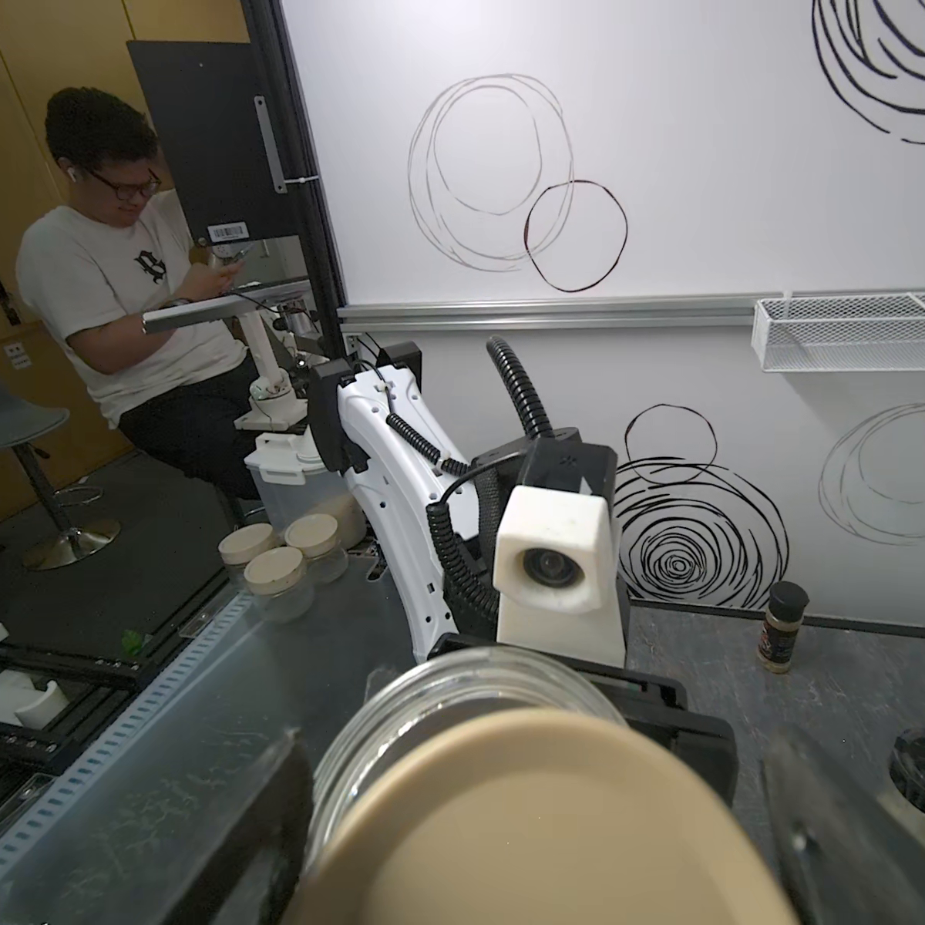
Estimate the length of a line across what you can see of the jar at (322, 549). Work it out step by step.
Actual size ≈ 10.8 cm
Opposite edges: (301, 517), (340, 576)
Apparent size = √((340 − 301)² + (576 − 517)²) = 71 px
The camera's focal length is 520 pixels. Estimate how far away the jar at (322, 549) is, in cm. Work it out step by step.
Distance from the camera = focal length × actual size ÷ apparent size = 520 × 10.8 ÷ 71 = 79.1 cm
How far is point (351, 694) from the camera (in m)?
0.653
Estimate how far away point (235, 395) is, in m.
1.547
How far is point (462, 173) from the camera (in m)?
0.611
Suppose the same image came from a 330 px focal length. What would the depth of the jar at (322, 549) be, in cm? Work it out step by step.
Distance from the camera = focal length × actual size ÷ apparent size = 330 × 10.8 ÷ 71 = 50.2 cm
